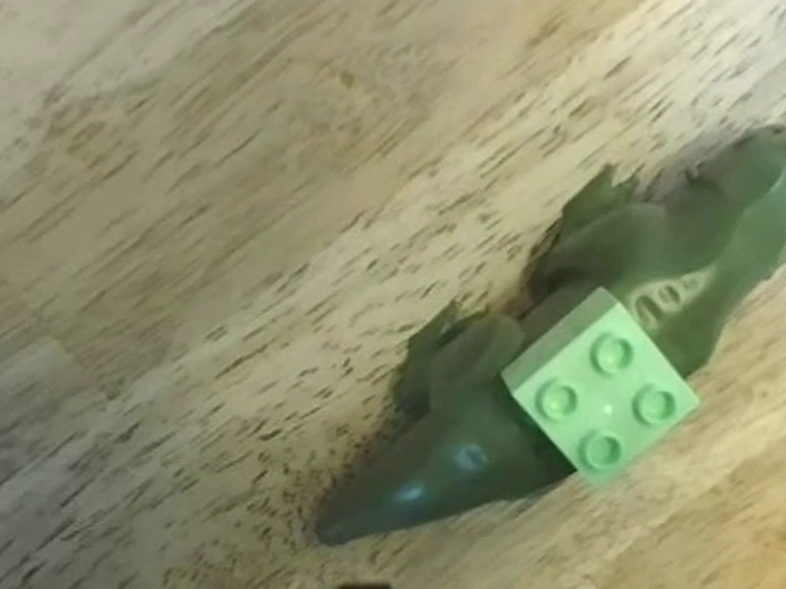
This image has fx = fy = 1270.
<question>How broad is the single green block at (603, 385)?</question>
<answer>In reality, the single green block at (603, 385) is 3.2 cm wide.</answer>
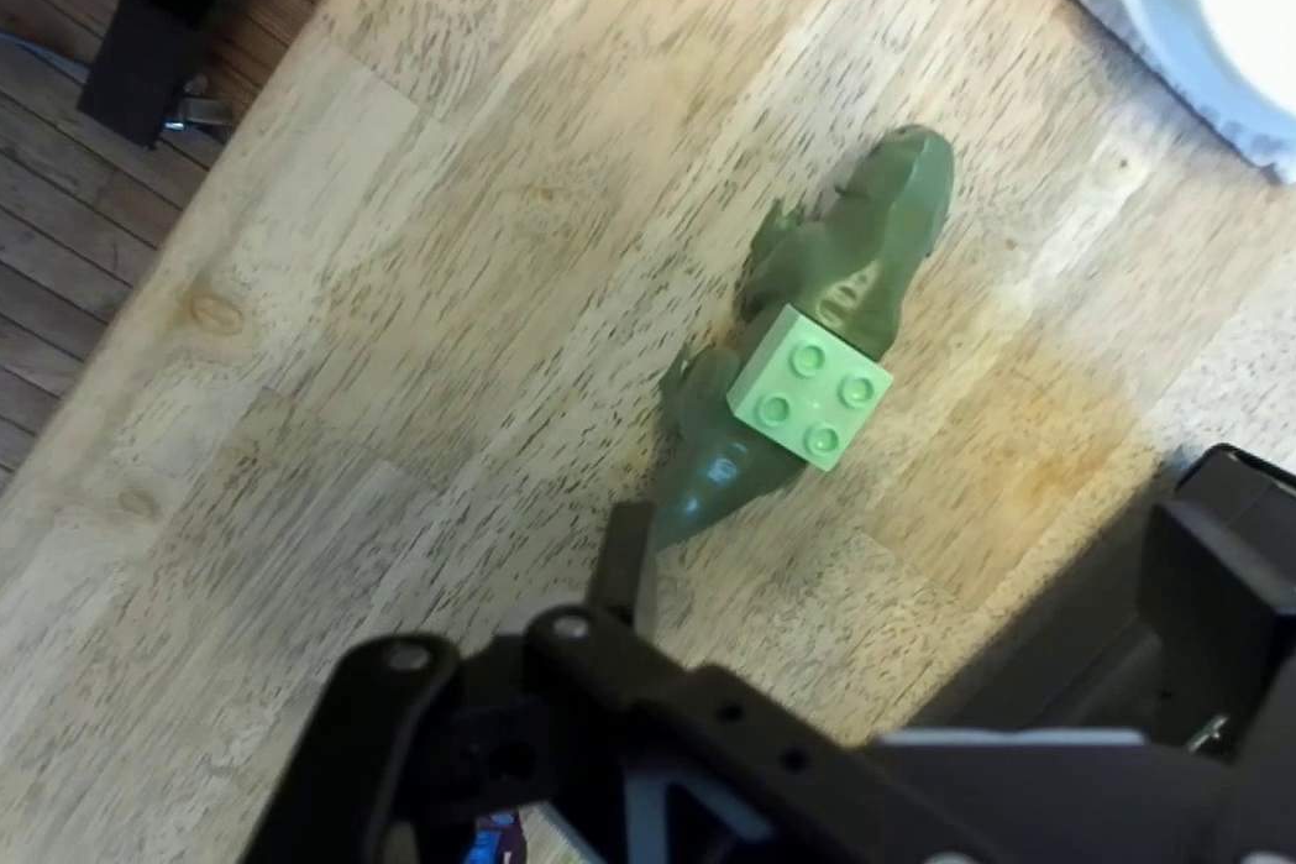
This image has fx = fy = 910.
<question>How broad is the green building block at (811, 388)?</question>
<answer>In reality, the green building block at (811, 388) is 3.6 cm wide.</answer>
